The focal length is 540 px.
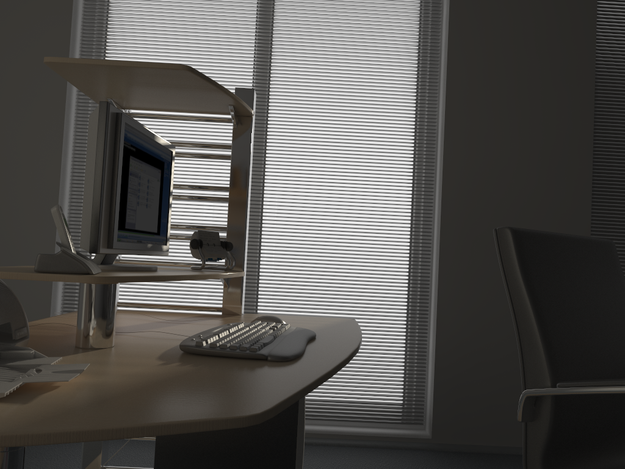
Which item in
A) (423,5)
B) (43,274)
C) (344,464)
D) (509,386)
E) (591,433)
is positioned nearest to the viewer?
(43,274)

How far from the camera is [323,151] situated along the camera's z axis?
9.99 feet

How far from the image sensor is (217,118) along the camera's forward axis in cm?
202

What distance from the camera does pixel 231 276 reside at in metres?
1.75

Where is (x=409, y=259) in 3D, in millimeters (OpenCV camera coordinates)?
(541, 138, 3025)

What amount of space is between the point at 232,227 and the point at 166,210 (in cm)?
29

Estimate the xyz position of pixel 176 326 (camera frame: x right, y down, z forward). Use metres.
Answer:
(-0.40, 0.27, 1.57)

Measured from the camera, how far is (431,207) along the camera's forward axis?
9.83ft

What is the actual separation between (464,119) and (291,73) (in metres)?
0.96

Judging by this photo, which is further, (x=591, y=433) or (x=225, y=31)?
(x=225, y=31)

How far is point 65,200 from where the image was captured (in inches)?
114

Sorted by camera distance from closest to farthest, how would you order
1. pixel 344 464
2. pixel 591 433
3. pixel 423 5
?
pixel 591 433
pixel 344 464
pixel 423 5

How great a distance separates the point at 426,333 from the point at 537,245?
5.53 ft

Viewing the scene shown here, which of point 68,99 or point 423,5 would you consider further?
point 423,5

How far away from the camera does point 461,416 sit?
2.81 meters

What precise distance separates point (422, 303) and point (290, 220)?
2.72ft

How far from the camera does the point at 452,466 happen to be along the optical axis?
256cm

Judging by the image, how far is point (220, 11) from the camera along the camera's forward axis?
294cm

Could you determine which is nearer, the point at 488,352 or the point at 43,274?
the point at 43,274

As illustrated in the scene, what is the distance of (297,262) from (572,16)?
6.50ft

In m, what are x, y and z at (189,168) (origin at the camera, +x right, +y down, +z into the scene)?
(-0.69, -0.37, 3.03)

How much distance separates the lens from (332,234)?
9.53 ft

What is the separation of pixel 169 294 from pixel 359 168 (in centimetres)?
124
